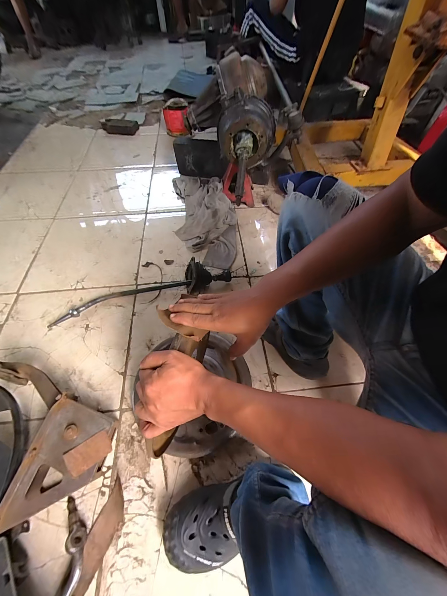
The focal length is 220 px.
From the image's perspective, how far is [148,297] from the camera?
753 millimetres

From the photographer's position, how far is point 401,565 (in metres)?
0.141

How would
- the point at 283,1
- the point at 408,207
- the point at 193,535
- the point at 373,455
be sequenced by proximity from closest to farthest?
the point at 373,455
the point at 408,207
the point at 193,535
the point at 283,1

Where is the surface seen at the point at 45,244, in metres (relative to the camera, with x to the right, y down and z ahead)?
(-0.681, -0.205, 0.858)

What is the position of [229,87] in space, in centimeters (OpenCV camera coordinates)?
(2.3, -77.6, 82.7)

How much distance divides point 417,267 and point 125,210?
108.4 centimetres

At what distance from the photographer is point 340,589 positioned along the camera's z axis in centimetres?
14.1

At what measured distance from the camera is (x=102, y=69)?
180.3 centimetres

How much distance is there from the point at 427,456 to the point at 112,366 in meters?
0.663

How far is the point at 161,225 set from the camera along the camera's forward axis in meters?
0.982

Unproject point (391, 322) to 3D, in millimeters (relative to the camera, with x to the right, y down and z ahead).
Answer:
(250, 37, 335)

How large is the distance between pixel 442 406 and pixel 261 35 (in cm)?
157.8

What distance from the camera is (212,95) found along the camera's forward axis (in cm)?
85.8

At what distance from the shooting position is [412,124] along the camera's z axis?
1.056 m

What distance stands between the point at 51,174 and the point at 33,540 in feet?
4.381

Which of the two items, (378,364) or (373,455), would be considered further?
(378,364)

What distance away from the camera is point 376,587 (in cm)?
13.2

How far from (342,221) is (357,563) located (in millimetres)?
336

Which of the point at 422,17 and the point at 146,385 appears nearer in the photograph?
the point at 146,385

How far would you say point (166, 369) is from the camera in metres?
0.294

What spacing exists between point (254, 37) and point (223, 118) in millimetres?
754

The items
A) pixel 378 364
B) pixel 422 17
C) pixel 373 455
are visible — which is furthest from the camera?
pixel 422 17

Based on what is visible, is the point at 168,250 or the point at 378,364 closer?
the point at 378,364
